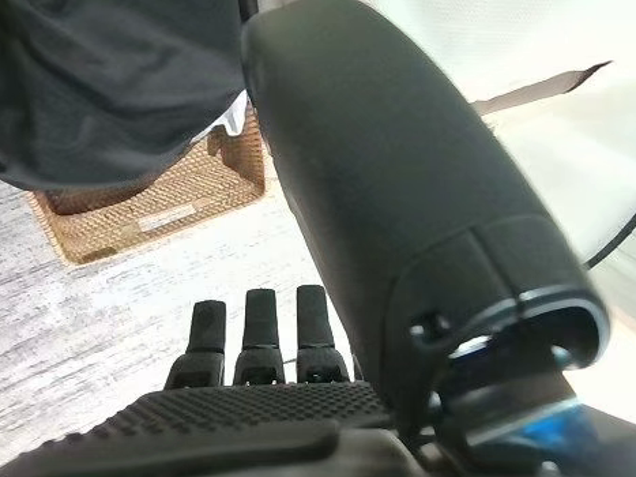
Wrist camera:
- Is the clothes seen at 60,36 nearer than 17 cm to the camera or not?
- no
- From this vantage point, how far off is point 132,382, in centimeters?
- 110.2 cm
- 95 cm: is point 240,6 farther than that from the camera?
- no
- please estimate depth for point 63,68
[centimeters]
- 37.6 cm
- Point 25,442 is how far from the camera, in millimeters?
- 1004 mm
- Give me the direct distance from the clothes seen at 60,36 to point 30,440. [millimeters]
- 1081 mm
